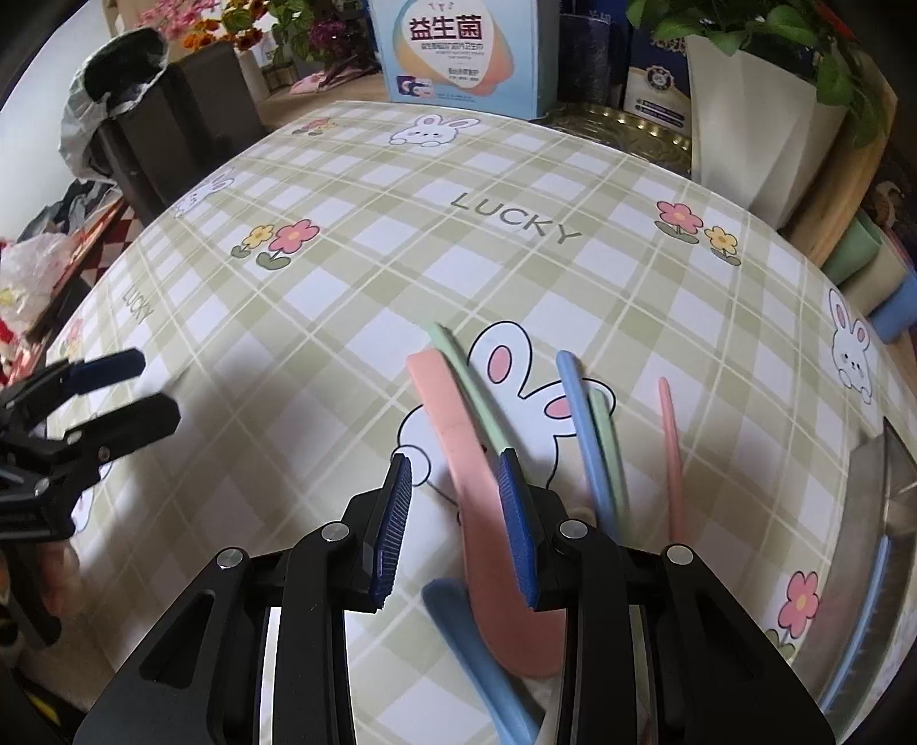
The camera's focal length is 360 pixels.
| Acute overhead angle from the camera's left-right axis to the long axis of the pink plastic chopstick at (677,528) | 85 deg |
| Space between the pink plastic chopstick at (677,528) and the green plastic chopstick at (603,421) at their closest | 2.0 centimeters |
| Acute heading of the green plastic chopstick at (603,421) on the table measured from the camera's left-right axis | 83 deg |
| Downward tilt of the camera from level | 61 deg |
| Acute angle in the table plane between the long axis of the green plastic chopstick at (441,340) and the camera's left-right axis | 64 deg |
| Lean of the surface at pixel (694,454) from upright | 90 deg |
